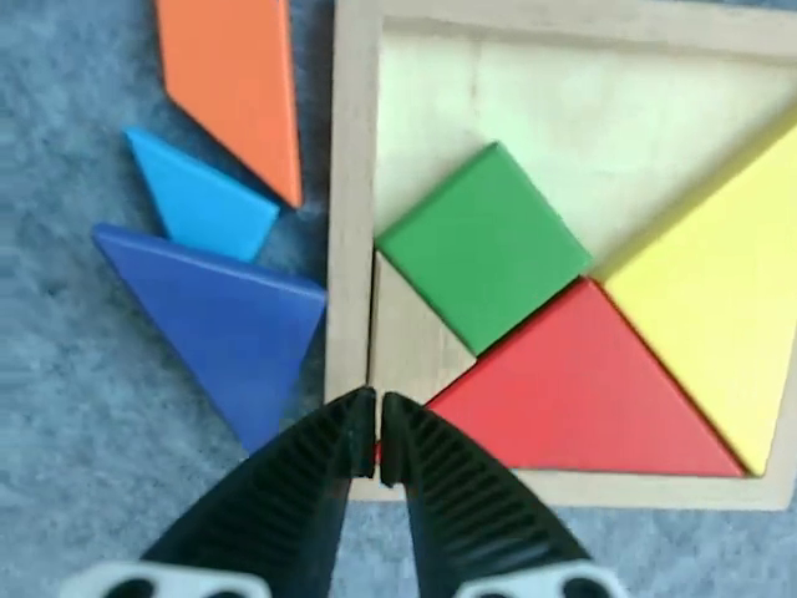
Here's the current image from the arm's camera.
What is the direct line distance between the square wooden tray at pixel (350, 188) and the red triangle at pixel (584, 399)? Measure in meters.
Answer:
Roughly 0.073 m in a straight line.
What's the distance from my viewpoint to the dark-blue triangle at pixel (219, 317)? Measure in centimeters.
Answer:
About 11.8 cm.
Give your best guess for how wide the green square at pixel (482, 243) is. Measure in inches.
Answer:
The green square at pixel (482, 243): about 1.3 in.
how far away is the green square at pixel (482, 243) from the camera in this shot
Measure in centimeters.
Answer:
12.3 cm from the camera.
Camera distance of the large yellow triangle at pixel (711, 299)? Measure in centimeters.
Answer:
Estimated at 13.0 cm.
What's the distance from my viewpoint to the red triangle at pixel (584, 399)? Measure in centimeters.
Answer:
About 13.4 cm from the camera.
